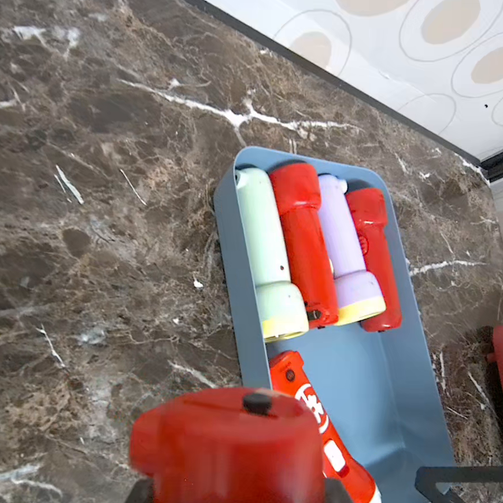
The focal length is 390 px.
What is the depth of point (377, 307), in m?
0.313
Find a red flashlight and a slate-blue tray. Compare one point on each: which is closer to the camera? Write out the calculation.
Red flashlight: at (295, 182), depth ≈ 30.3 cm
Slate-blue tray: at (372, 377), depth ≈ 36.1 cm
Compare the depths: 30.3 < 36.1
Closer to the camera: red flashlight
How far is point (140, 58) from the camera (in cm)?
30.1
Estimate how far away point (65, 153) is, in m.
0.250
